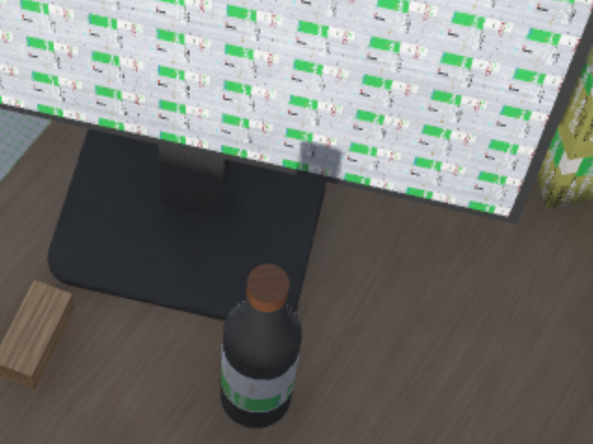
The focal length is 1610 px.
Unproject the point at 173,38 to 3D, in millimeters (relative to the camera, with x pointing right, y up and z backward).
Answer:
(-88, 131, -1147)

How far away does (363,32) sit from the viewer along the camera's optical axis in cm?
108.7

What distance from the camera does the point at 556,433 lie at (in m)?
1.357

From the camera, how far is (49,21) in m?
1.164

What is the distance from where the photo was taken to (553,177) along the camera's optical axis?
1.415 m

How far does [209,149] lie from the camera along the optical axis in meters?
1.285

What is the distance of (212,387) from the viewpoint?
135.6 cm

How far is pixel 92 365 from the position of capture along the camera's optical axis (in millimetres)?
1359

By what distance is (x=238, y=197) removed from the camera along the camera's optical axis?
1424mm
